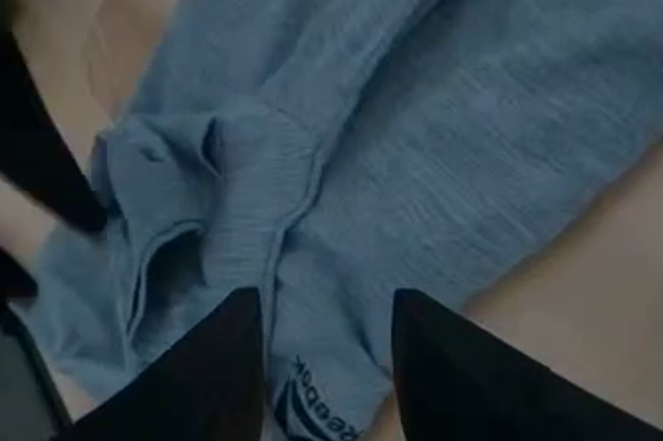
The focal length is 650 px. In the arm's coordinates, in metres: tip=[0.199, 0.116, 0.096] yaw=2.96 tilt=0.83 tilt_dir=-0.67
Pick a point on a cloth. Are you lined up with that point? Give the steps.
Cloth: pixel (471, 6)
Going straight down, the gripper lands at: (563, 264)
Offset right in the picture ≈ -0.026 m
Offset up in the picture ≈ 0.079 m
Picture right, in the arm's axes = (cos(yaw), sin(yaw)) = (cos(2.96), sin(2.96)) = (-0.984, 0.181)
Picture up, in the arm's axes = (-sin(yaw), cos(yaw)) = (-0.181, -0.984)
Move = offset right × picture right + offset up × picture up = -0.026 × (-0.984, 0.181) + 0.079 × (-0.181, -0.984) = (0.011, -0.082) m
Target = tip + move = (0.199, 0.116) + (0.011, -0.082) = (0.210, 0.034) m
Length of the move = √(0.011² + (-0.082)²) = 0.083 m
Lined up (within 0.02 m)? 0.083 ≥ 0.02, so no
